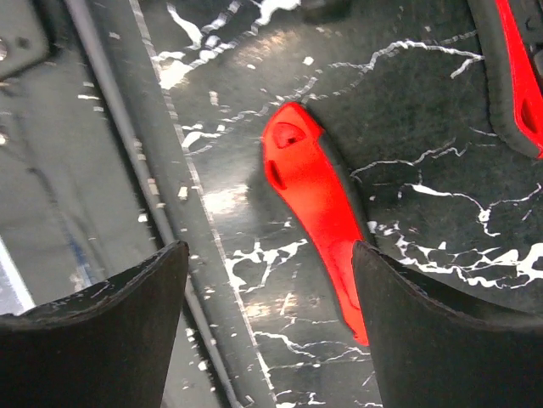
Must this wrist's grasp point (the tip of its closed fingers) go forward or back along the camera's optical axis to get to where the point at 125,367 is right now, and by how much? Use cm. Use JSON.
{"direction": "back", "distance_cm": 6.3}

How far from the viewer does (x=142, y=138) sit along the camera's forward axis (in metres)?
0.201

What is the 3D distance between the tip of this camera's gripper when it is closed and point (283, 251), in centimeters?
5.1

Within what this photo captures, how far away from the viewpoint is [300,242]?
19.6 centimetres

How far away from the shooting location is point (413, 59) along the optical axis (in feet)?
0.516

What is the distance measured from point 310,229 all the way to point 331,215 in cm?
1.3

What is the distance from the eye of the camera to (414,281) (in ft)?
0.312

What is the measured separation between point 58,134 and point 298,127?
0.505 feet

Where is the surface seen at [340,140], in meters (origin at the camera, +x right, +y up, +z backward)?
(0.035, 0.035, -0.175)

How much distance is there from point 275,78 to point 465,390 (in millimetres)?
154

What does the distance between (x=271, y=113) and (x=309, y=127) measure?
0.102ft

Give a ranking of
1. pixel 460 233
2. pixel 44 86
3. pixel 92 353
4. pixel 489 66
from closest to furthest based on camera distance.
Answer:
pixel 92 353 < pixel 489 66 < pixel 460 233 < pixel 44 86

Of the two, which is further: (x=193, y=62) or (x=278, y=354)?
(x=278, y=354)

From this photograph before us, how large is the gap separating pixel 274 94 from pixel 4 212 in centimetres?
20.5

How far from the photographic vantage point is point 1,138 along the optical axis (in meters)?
0.212

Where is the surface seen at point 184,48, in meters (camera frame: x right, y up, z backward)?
(-0.049, 0.086, -0.178)

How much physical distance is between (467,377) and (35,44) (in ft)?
0.812

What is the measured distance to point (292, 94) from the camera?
17.4cm

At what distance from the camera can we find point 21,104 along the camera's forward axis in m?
0.204

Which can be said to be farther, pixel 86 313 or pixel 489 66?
pixel 489 66

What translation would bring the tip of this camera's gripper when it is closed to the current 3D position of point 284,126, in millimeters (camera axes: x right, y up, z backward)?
(6, 58, -9)

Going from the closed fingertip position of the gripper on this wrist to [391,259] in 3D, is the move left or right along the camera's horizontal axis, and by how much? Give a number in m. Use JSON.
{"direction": "right", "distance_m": 0.043}

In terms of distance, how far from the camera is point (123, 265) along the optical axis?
0.225 metres

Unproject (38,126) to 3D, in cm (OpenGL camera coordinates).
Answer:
(-14.8, 5.1, -20.6)

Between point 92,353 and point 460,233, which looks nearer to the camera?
point 92,353

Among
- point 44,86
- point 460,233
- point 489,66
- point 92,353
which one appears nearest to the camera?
point 92,353

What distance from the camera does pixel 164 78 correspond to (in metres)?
0.185
